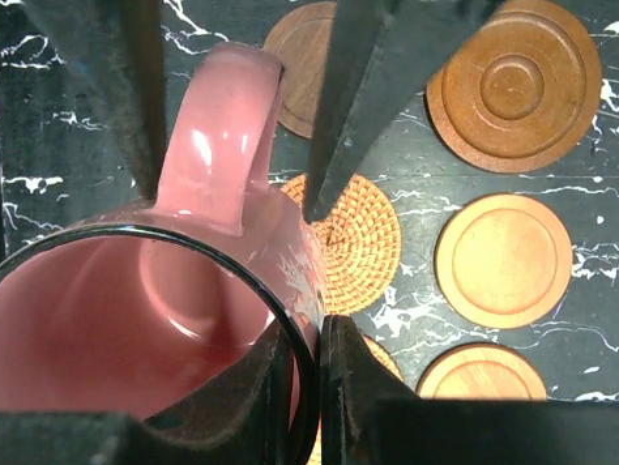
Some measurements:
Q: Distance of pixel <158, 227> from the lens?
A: about 111 millimeters
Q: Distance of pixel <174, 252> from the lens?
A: about 176 millimeters
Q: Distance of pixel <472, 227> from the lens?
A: about 333 millimeters
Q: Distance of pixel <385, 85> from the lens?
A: about 96 millimeters
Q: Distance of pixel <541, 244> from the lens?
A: about 329 millimeters
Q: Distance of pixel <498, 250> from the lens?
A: about 332 millimeters
